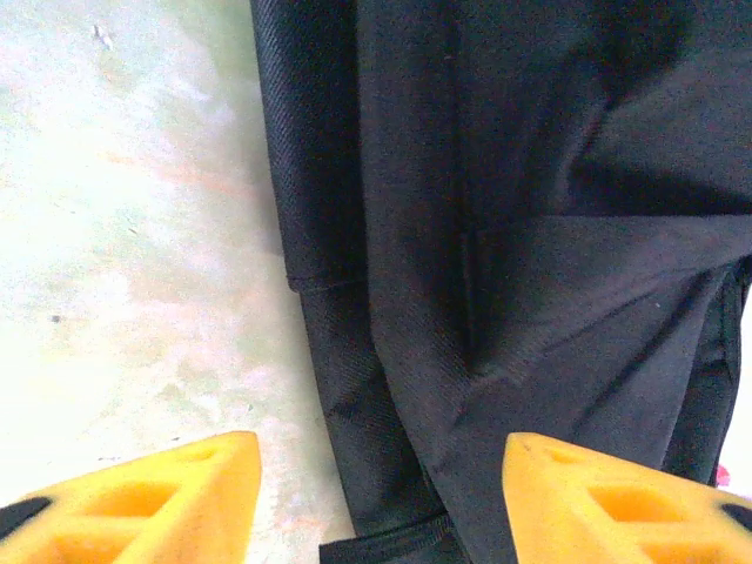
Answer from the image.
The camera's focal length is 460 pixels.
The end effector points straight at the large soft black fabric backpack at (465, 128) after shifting 2.1 cm to the right and 4.9 cm up.
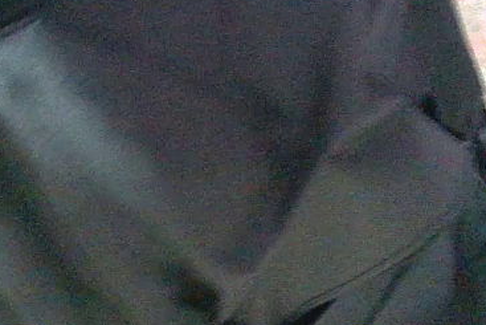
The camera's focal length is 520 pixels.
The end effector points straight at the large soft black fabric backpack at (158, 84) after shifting 1.1 cm to the left and 1.1 cm up.
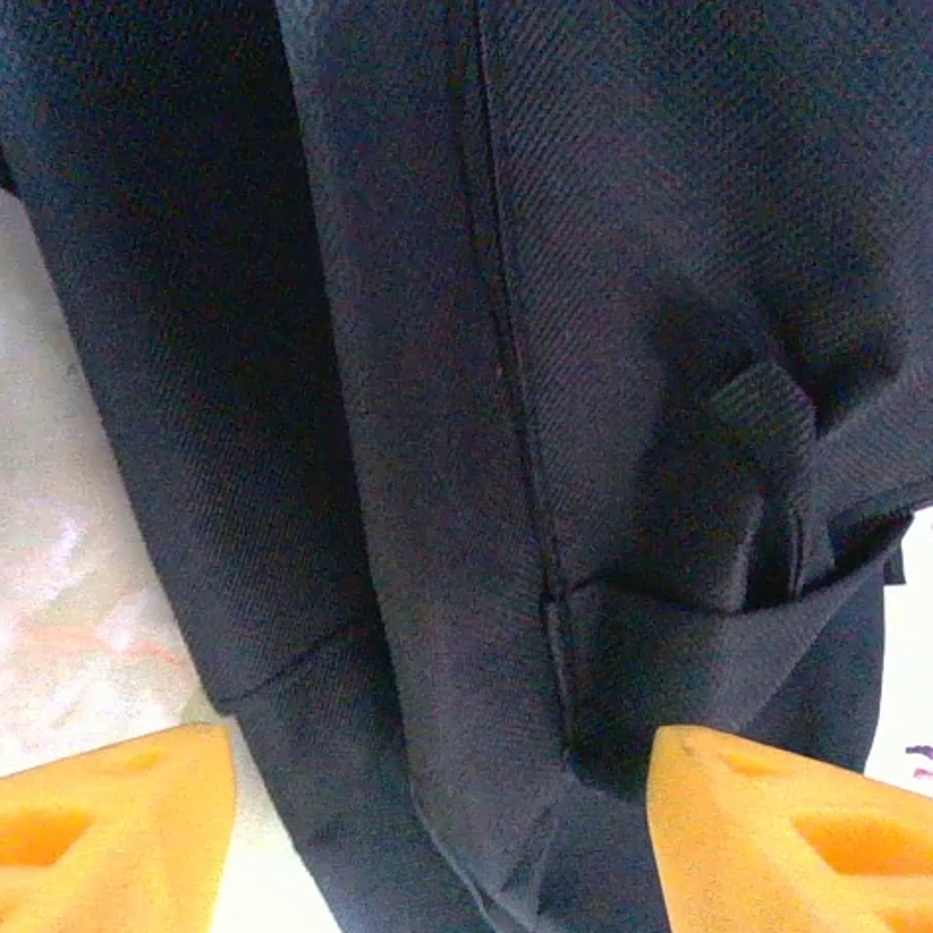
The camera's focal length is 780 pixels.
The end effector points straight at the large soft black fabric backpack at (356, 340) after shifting 1.1 cm to the left and 3.9 cm up.
